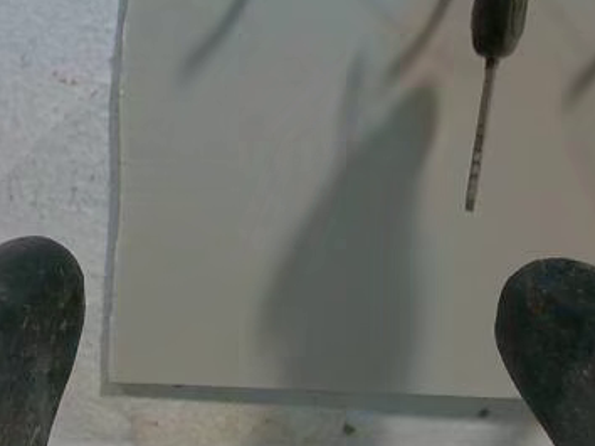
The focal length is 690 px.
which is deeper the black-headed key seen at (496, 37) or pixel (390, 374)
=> pixel (390, 374)
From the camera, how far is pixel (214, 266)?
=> 0.225 m
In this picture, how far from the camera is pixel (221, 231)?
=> 0.222 m
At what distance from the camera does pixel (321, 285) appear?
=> 0.232 m
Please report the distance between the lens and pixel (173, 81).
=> 0.208 m
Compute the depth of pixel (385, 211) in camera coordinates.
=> 0.227 m
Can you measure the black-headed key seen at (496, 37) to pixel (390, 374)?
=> 0.118 m
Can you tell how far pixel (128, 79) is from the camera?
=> 0.207 m
